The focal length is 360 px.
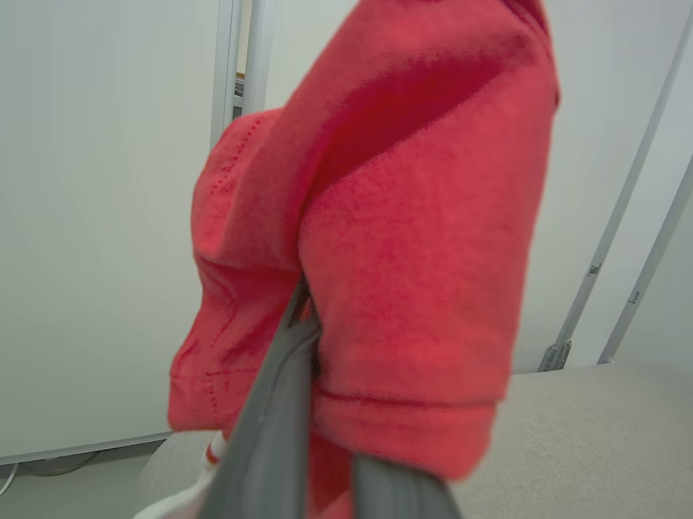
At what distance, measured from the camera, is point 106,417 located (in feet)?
2.118

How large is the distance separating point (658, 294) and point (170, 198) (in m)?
1.260

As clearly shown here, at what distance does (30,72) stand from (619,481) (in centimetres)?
93.3

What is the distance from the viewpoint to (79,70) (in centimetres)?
44.0

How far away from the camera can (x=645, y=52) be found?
0.824m

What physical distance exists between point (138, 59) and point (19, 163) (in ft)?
0.710

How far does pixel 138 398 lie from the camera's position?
66.0 cm

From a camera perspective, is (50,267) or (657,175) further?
(657,175)

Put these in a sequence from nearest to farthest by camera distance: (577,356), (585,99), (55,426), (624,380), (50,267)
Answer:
(50,267), (55,426), (624,380), (585,99), (577,356)

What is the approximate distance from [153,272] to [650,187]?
125.6 cm

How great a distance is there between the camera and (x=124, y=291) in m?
0.574

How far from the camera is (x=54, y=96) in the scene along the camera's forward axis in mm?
438

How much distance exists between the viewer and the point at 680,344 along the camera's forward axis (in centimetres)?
93.5

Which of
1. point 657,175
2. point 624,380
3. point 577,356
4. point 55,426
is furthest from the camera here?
point 577,356

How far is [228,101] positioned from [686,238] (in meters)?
1.160

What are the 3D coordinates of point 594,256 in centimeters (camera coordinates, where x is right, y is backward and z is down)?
(74.9, -108.0, -0.8)

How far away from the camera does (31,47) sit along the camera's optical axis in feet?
1.340

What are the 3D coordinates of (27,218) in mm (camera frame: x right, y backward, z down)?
(-460, -475, -60)

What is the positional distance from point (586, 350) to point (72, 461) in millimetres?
1475

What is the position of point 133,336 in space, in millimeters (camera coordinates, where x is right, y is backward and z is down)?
(-379, -610, 138)

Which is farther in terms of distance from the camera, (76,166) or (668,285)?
(668,285)

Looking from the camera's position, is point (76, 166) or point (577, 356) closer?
point (76, 166)

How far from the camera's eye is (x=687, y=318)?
3.016 ft
